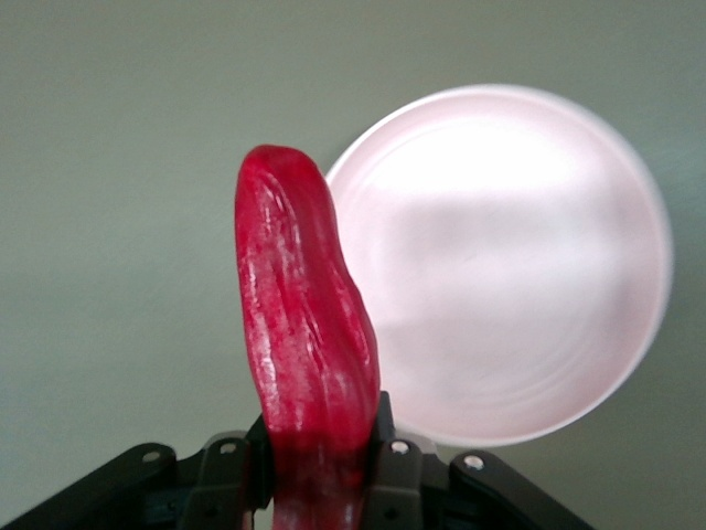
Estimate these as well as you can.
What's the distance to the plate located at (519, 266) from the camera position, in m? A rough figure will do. 0.25 meters or so.
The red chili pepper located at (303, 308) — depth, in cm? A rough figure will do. Its depth is about 11 centimeters.
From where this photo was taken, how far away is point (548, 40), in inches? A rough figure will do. 10 inches or so.
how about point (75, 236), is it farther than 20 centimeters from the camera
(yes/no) yes
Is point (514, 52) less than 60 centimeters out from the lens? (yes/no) yes
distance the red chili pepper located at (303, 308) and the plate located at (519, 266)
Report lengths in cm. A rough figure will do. Somewhere around 18 centimeters.
